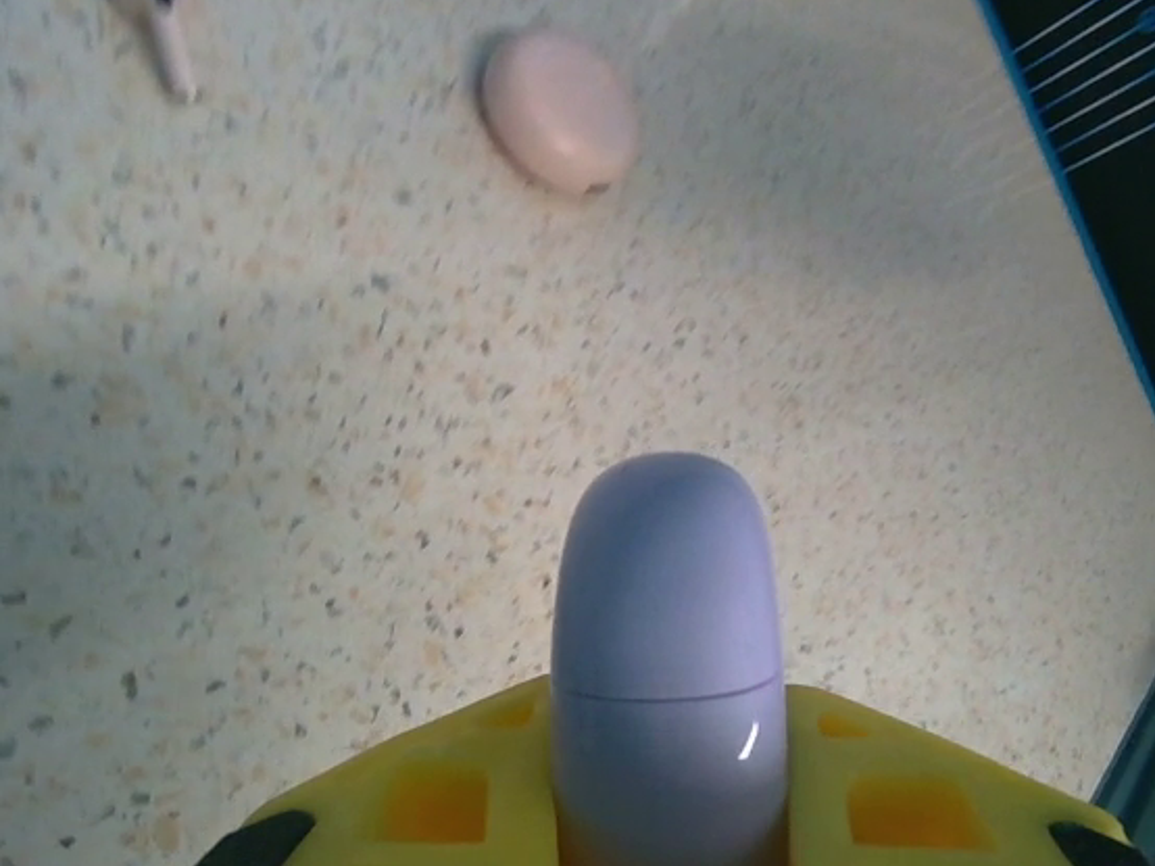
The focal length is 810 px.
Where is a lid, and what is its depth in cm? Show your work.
Position in the image: (664, 593)
Edges: (559, 575), (772, 575)
Apparent span = 772 - 559 = 213 px
True span ≈ 1.9 cm
Depth = focal length × true span / apparent span = 810 × 1.9 / 213 = 7.2 cm
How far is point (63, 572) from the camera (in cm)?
13.1
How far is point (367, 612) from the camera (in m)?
0.163
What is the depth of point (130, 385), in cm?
14.6
